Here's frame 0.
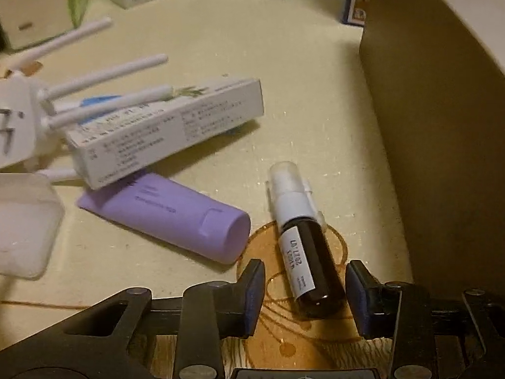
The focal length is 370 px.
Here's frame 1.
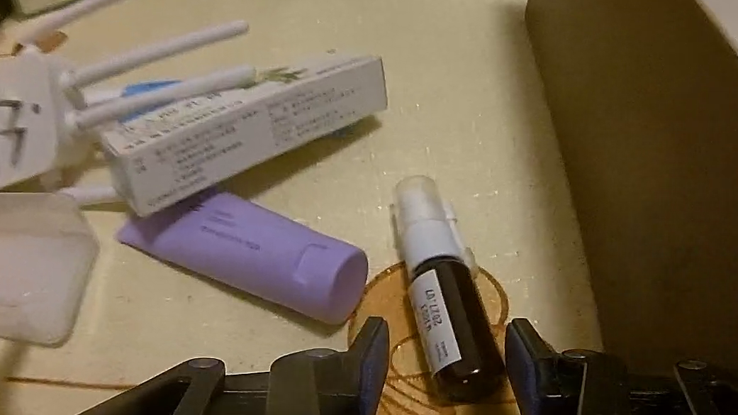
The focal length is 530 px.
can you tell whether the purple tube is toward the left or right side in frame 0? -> Left
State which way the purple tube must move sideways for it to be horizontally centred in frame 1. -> Right
